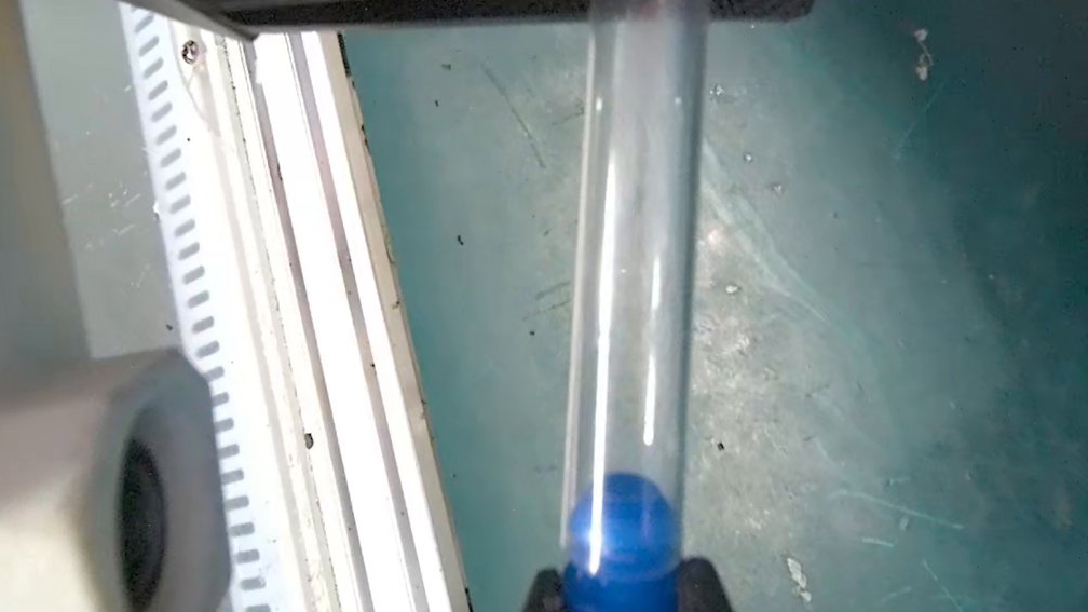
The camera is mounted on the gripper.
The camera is 8.2 inches above the table.
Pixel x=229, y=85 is 0.0 inches above the table.
